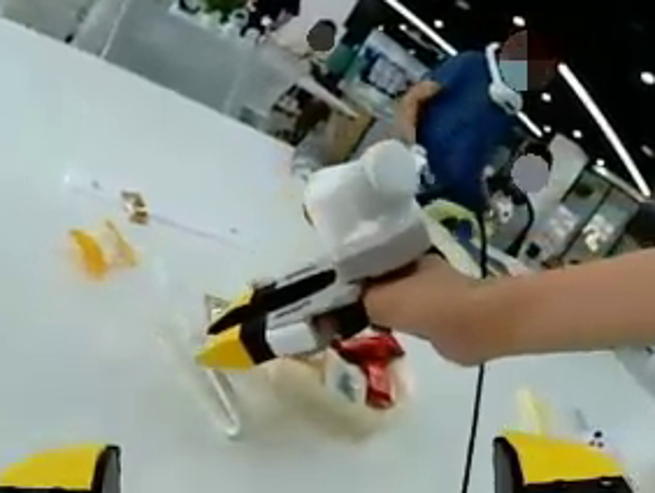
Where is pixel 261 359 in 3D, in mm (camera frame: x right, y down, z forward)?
(-45, 78, 332)

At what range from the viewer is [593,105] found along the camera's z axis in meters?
4.885

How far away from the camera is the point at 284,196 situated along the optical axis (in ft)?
2.978

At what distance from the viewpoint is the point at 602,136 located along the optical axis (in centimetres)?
515.1

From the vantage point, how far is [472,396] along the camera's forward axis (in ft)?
2.152

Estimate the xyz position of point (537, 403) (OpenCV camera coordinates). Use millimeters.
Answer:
(369, 277, 778)

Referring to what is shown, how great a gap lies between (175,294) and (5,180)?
0.213 metres

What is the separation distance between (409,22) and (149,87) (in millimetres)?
4987

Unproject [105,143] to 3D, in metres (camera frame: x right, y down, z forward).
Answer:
(-0.310, -0.143, 0.631)

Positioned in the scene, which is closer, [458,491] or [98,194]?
[458,491]

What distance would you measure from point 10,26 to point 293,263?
0.771 meters

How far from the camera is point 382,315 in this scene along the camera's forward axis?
308 millimetres

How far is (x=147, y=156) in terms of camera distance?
0.684 metres

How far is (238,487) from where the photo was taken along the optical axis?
0.310m

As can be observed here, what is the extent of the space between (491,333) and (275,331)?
0.138 m

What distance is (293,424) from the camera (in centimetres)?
40.3

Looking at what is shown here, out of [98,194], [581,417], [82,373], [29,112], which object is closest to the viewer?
[82,373]

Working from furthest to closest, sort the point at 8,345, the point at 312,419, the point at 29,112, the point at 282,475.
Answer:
the point at 29,112
the point at 312,419
the point at 282,475
the point at 8,345

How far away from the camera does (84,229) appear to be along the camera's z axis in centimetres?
44.7

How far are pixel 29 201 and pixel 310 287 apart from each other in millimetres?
294

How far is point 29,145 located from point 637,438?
4.414 feet

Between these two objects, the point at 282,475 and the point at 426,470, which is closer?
the point at 282,475

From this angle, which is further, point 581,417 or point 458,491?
point 581,417
